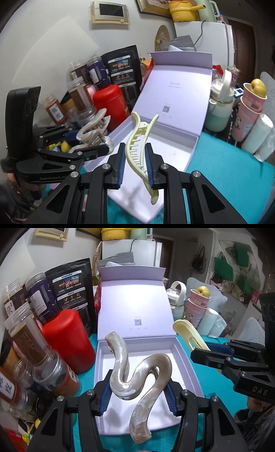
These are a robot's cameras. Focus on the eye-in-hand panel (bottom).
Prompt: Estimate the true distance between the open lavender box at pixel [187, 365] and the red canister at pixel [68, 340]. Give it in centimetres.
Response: approximately 28.2 cm

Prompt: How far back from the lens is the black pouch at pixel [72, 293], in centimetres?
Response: approximately 22.7 cm

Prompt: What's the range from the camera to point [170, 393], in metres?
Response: approximately 0.082 m

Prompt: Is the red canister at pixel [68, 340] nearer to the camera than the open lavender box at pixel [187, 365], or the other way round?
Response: the red canister

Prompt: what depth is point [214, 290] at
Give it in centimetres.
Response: approximately 49.8 cm

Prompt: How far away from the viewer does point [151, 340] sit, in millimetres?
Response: approximately 293 mm

